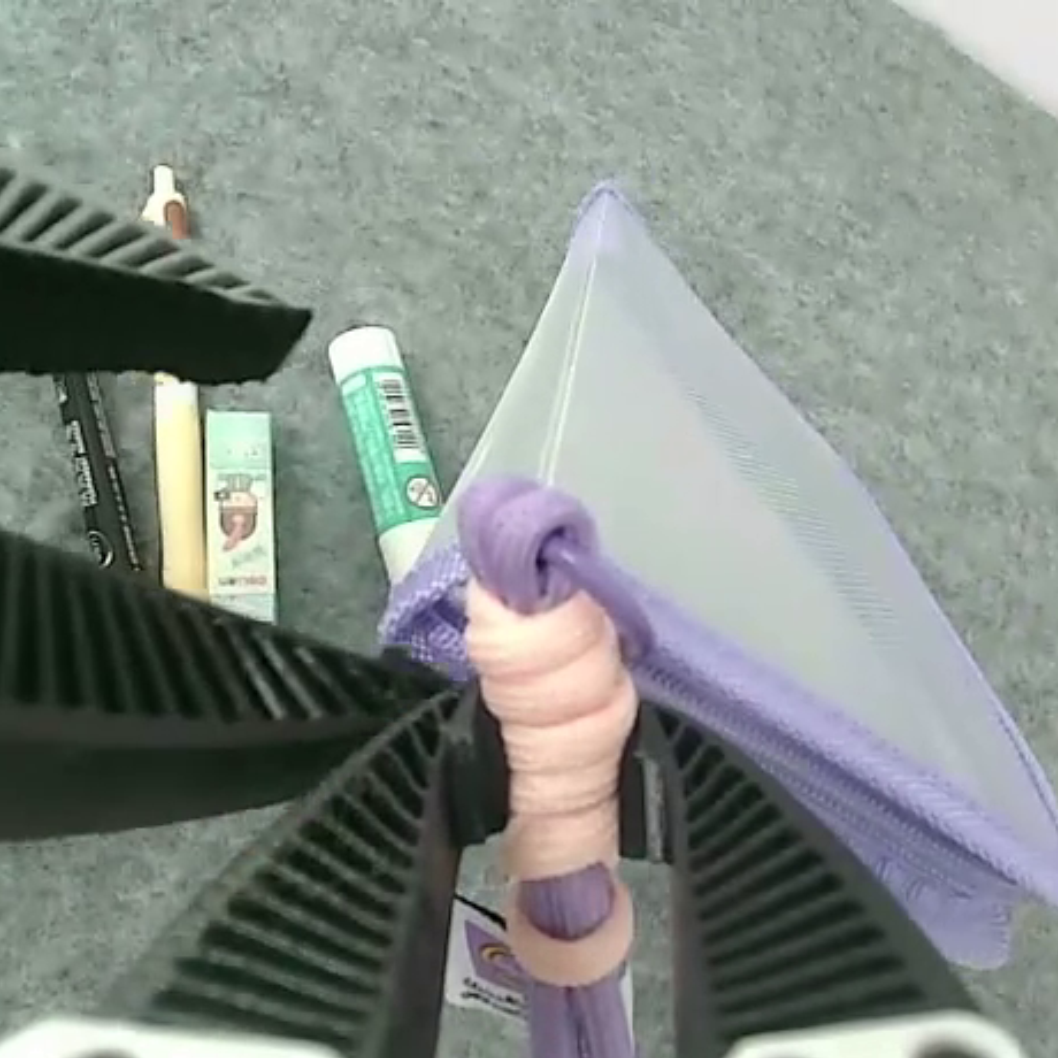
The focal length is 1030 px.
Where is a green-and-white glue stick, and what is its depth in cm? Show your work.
Pixel: (387, 438)
Edges: (357, 460), (426, 442)
Span in the image = √((426 - 357)² + (460 - 442)²) = 71 px
Physical span ≈ 2.0 cm
Distance from the camera = focal length × physical span / span in the image = 1030 × 2.0 / 71 = 29.0 cm
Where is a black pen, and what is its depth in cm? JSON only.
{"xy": [97, 474], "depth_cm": 26.8}
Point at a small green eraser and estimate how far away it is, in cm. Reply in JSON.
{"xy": [240, 511], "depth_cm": 27.2}
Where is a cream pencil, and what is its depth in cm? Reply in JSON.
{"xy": [175, 484], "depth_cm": 27.4}
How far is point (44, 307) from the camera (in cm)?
12.7
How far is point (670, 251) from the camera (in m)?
0.363
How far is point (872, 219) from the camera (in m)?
0.400
